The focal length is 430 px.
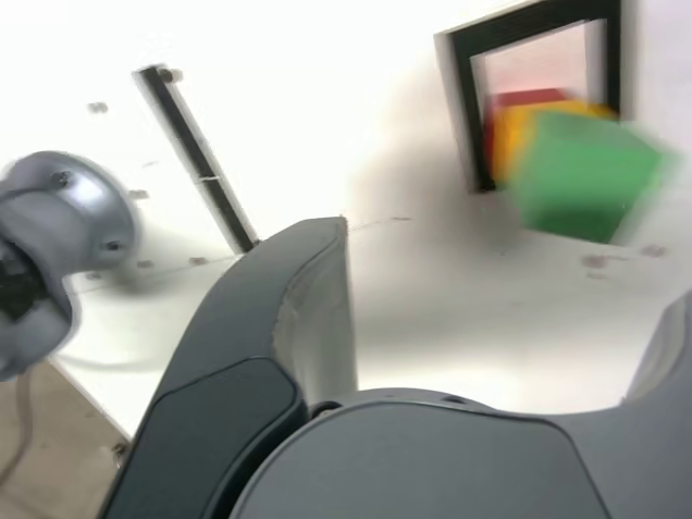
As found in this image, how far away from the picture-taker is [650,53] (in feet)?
0.78

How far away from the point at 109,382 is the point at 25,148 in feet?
0.91

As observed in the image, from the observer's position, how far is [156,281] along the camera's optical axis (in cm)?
37.9

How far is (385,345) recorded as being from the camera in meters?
0.39

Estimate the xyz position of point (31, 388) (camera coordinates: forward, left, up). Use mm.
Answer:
(1903, 1435, -590)

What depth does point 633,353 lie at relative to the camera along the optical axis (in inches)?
14.13

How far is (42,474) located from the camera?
2.34m

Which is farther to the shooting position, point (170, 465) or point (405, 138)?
point (405, 138)

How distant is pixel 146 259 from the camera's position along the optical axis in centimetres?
36.6

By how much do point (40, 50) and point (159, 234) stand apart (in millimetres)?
145

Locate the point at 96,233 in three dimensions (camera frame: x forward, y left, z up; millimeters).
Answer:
(324, 193, 20)

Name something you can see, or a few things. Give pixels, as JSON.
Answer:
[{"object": "yellow cube", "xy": [517, 137]}, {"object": "green cube", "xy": [583, 175]}]

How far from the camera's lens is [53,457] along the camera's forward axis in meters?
2.23

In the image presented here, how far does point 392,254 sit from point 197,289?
178mm

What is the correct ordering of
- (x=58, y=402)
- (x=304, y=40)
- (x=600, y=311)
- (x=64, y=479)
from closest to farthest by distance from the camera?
(x=304, y=40), (x=600, y=311), (x=58, y=402), (x=64, y=479)

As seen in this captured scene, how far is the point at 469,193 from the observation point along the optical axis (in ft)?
0.97

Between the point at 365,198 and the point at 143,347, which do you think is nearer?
the point at 365,198

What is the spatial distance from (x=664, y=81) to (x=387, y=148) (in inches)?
6.40
